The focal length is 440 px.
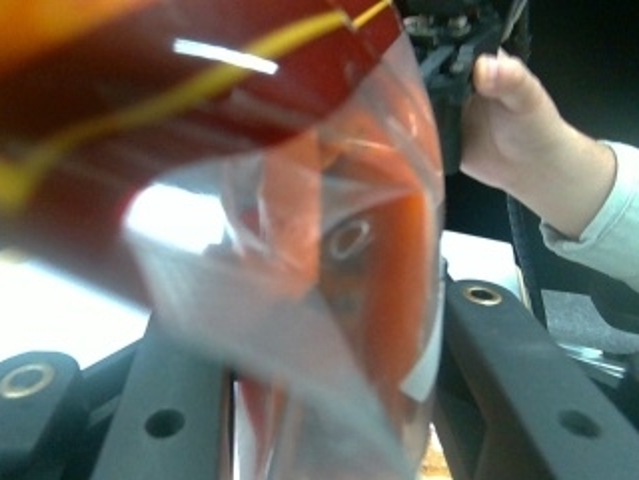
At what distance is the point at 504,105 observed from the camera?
295mm

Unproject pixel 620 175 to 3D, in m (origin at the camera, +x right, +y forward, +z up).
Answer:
(0.222, 0.339, 0.048)

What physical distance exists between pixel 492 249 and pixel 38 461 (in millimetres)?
543

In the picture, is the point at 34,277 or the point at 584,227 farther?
the point at 34,277

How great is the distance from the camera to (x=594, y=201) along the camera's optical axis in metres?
0.347

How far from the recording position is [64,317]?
38.1 cm

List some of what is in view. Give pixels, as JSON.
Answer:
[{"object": "bag", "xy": [282, 231]}]

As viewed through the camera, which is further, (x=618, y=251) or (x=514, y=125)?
(x=618, y=251)

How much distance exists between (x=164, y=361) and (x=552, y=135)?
0.324 metres

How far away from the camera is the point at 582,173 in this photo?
336 mm

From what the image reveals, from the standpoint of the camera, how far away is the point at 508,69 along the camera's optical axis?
266 mm

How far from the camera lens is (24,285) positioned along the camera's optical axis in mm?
416

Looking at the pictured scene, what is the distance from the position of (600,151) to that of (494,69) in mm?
133

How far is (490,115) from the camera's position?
314 mm

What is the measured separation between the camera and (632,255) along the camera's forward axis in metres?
0.358

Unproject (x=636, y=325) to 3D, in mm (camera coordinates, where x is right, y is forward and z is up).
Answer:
(313, 454, -84)

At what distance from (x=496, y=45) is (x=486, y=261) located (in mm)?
284

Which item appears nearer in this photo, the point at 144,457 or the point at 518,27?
the point at 144,457
